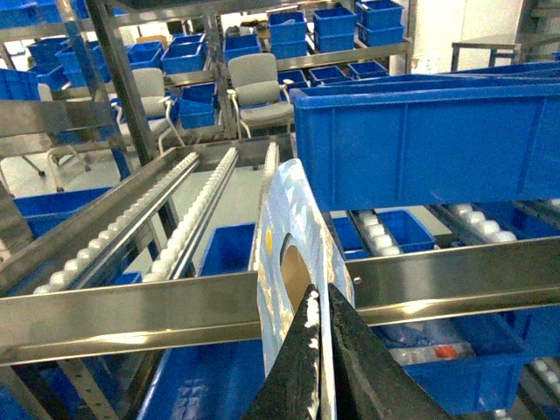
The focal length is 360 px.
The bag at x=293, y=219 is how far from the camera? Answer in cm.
13.1 cm
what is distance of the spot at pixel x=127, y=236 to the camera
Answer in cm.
69.2 cm
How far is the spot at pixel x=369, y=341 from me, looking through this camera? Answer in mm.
74 mm
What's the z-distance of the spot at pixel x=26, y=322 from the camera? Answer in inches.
17.2 in
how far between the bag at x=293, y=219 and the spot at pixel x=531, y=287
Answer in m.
0.444 m
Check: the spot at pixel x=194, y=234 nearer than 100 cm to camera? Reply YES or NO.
YES
